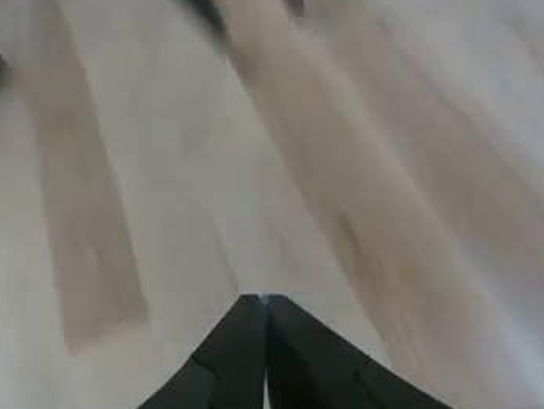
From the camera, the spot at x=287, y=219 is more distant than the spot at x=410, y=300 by 3.3 cm.
